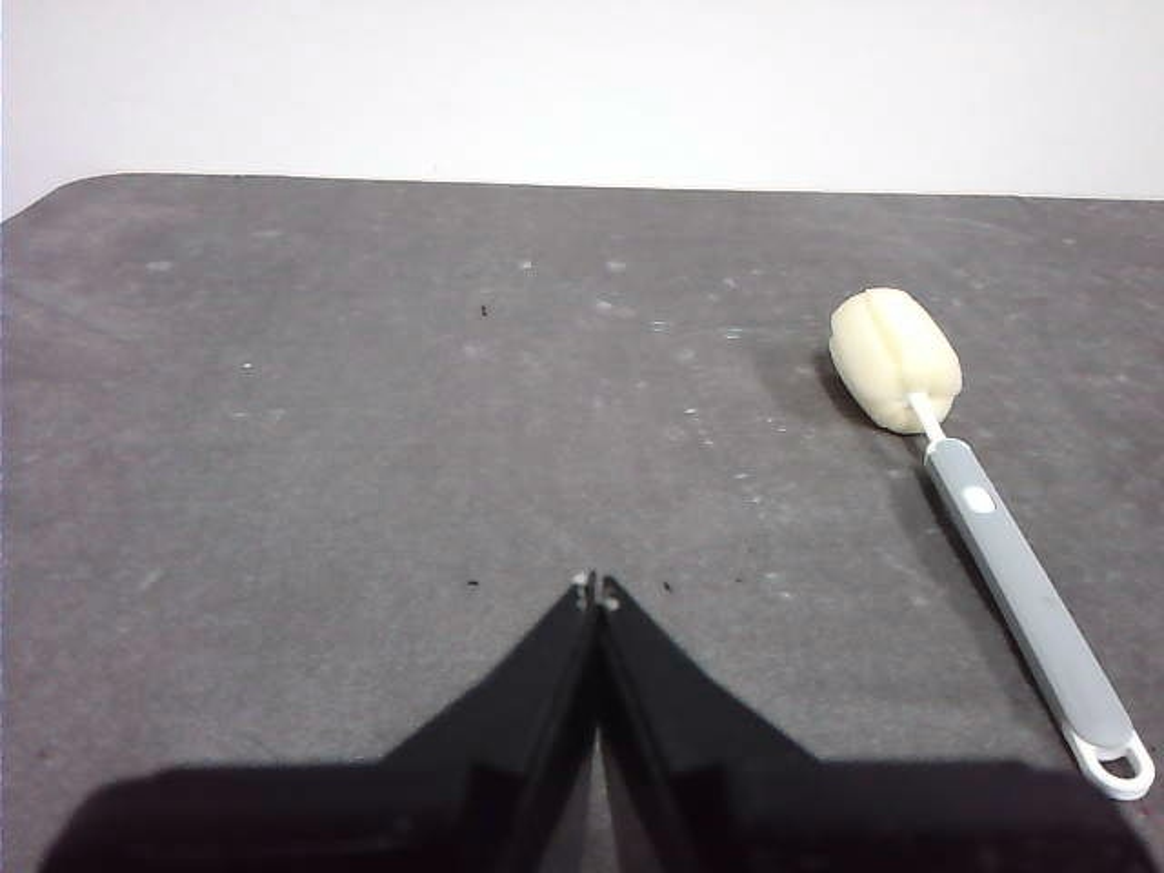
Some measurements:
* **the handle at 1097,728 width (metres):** 0.019
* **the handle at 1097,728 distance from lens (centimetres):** 25.3
